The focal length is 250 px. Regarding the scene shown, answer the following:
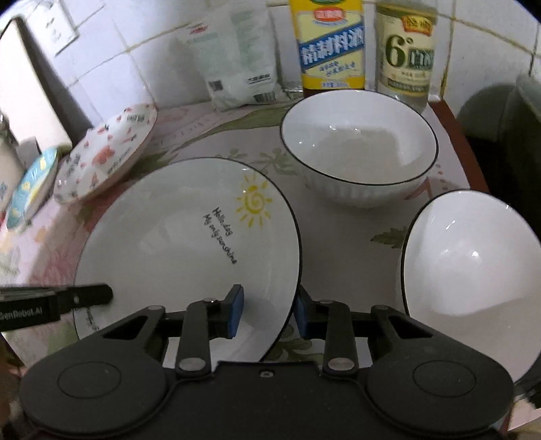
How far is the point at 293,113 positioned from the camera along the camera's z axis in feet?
0.610

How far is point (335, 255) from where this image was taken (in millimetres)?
181

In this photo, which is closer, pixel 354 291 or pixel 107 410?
pixel 107 410

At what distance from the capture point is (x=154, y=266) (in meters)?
0.205

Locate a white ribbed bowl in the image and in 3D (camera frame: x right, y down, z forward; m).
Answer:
(358, 158), at (0.085, -0.068, 0.210)

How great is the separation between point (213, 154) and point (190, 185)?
0.064 metres

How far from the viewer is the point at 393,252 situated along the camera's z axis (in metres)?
0.172

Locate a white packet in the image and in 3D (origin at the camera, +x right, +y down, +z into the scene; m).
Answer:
(236, 57), at (-0.034, -0.211, 0.244)

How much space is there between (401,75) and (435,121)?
0.075m

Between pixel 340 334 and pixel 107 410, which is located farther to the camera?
pixel 340 334

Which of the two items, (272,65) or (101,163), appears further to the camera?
(101,163)

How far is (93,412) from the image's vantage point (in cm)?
3.3

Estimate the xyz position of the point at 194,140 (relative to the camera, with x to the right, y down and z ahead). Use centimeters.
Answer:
(-8.8, -11.6, 28.9)

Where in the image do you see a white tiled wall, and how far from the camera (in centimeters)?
[142,37], 24.9 centimeters

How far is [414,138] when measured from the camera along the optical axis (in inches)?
6.46

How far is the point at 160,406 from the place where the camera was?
41 mm

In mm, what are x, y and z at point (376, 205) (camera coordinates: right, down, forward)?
(76, -20, 158)

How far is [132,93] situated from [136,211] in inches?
10.92

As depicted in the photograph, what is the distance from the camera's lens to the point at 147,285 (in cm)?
19.7

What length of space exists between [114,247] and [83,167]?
0.233 meters
